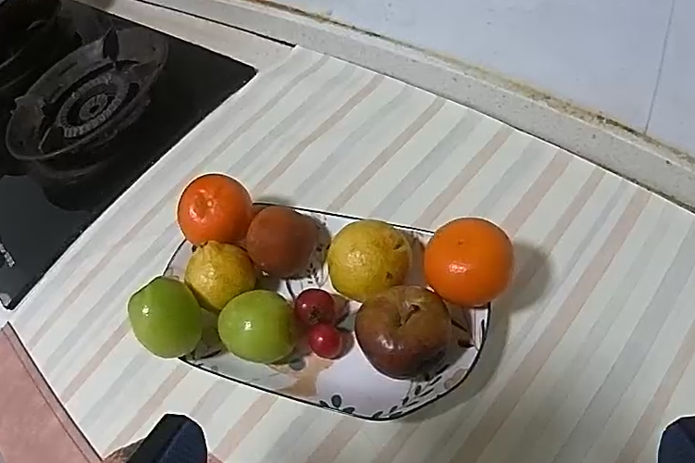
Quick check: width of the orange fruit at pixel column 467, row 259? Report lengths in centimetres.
Approx. 6.0 centimetres
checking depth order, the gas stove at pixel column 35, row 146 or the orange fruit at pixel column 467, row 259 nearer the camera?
The orange fruit
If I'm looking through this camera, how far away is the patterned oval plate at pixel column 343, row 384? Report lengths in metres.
Approx. 0.403 metres
